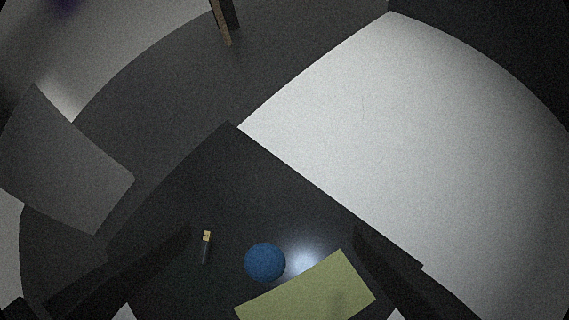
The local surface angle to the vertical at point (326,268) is 90°.
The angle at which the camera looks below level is 59°.
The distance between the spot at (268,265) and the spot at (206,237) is 0.088 m.
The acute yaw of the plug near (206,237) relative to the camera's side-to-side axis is 84°.
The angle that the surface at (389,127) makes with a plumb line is 90°.
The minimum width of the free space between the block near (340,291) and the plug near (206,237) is 0.060 m.
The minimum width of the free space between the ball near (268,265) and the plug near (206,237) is 0.050 m.
